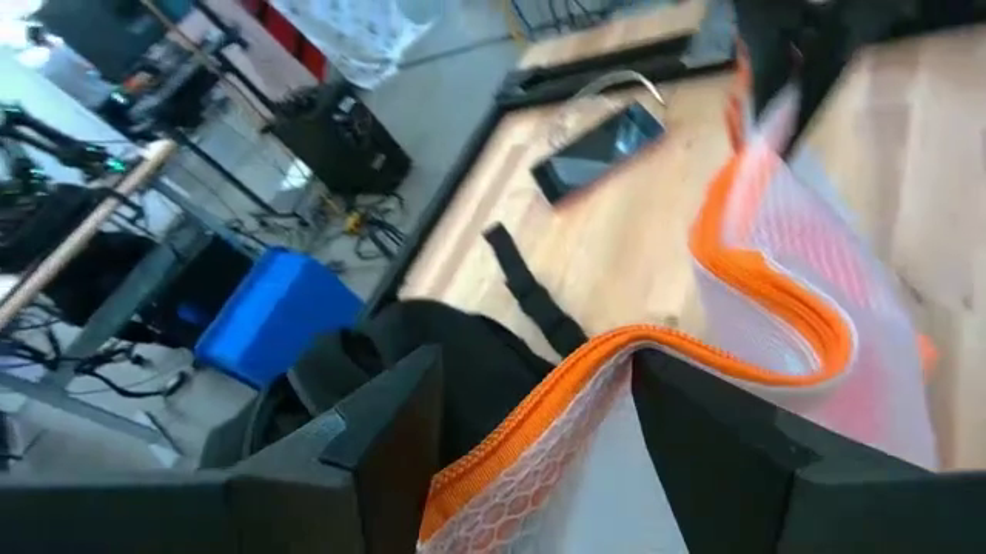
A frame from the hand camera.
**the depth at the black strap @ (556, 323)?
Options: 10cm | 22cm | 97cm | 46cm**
46cm

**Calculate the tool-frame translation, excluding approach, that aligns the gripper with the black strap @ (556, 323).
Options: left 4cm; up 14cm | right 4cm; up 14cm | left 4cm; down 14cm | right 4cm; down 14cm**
right 4cm; down 14cm

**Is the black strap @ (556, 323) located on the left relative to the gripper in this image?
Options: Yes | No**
No

